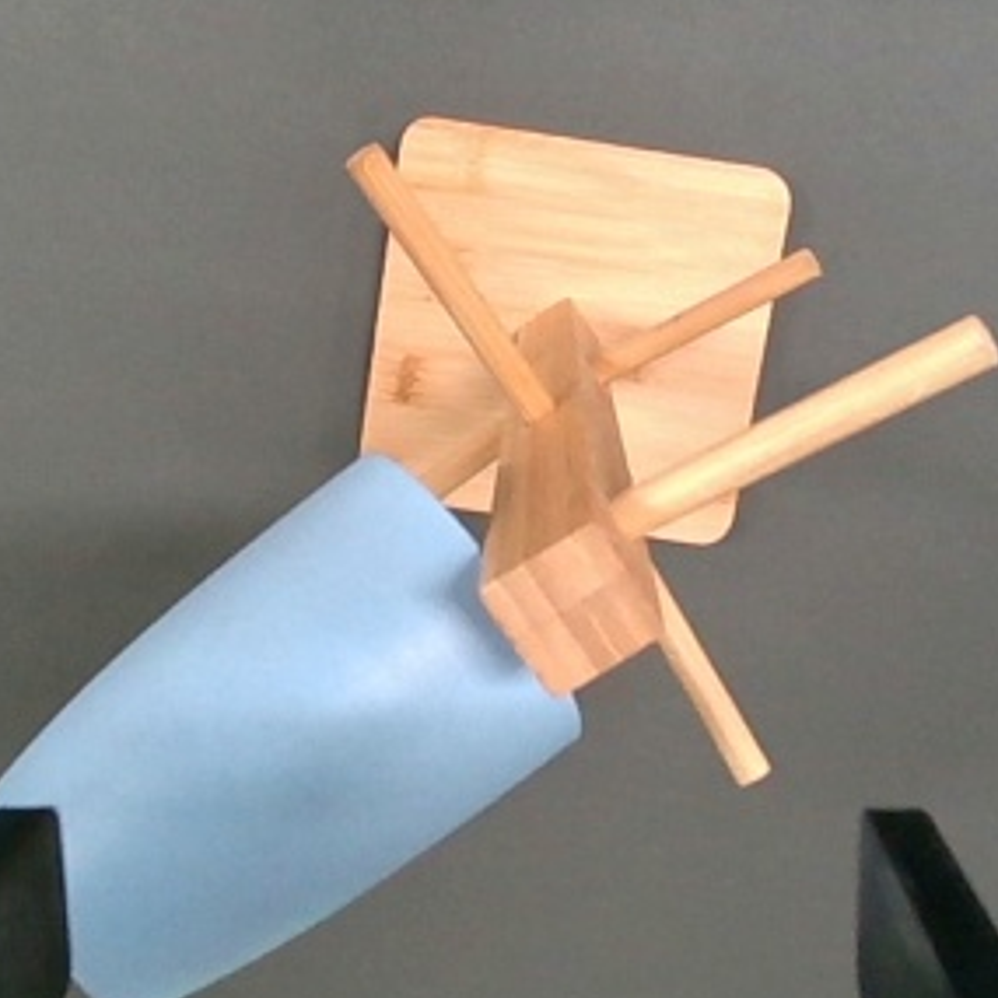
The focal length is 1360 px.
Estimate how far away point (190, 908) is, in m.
0.256
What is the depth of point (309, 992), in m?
0.633
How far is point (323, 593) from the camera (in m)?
0.266
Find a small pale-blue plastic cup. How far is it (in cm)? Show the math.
Position in the image: (330, 705)
Edge pixels: (165, 613), (371, 888)
Apparent size = √((371 − 165)² + (888 − 613)²) = 344 px
Physical size ≈ 6.9 cm
Depth = focal length × physical size / apparent size = 1360 × 6.9 / 344 = 27.3 cm
